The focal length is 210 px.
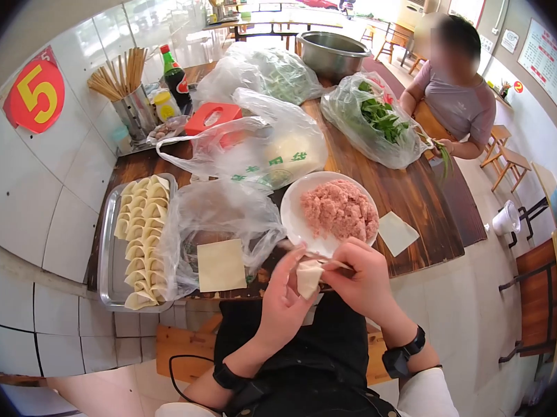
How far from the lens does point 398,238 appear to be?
414 mm

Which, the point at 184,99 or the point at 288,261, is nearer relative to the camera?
the point at 288,261

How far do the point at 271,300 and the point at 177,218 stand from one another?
0.703 ft

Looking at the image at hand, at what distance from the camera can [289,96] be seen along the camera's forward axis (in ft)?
1.89

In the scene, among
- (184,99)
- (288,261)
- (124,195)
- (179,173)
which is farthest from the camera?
(184,99)

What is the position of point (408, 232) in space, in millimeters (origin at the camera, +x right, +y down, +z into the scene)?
(293, 53, 418)

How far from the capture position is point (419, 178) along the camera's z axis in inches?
19.89

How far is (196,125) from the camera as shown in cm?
46.5

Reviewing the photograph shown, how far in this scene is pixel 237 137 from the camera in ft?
1.59

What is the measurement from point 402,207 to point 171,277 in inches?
19.91

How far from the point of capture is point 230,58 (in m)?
0.47

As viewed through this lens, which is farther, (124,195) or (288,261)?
(124,195)

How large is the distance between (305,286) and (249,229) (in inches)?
6.44

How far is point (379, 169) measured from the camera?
50.7cm

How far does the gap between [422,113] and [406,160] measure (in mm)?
566

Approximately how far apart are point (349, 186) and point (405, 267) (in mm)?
215

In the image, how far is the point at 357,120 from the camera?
468 mm

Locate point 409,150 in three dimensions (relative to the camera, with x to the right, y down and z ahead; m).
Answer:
(0.369, -0.164, 0.503)

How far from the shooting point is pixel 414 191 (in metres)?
0.48

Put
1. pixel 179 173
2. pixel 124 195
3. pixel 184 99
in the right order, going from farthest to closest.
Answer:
pixel 184 99
pixel 179 173
pixel 124 195

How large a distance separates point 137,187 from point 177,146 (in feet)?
0.55

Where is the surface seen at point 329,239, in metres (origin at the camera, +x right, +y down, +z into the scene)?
(0.100, 0.061, 0.410)
